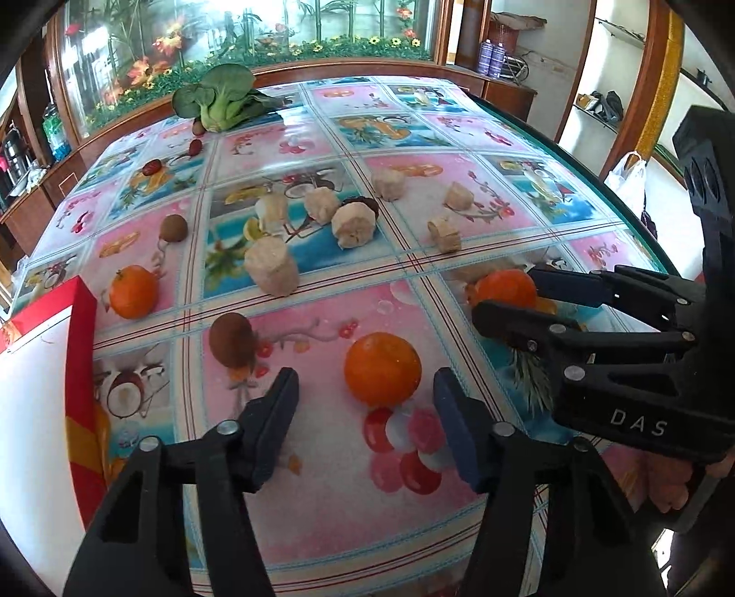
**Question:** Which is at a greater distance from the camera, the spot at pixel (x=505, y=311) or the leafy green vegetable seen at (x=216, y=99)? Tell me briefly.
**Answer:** the leafy green vegetable seen at (x=216, y=99)

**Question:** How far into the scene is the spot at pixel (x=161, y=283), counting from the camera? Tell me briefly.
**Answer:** Estimated at 6.2 inches.

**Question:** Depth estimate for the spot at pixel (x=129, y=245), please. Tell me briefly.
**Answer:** Estimated at 7.0 inches.

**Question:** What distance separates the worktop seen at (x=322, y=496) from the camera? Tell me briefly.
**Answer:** 3.8 inches.

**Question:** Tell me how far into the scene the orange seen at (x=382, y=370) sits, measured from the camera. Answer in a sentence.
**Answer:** It's roughly 4.1 inches from the lens.

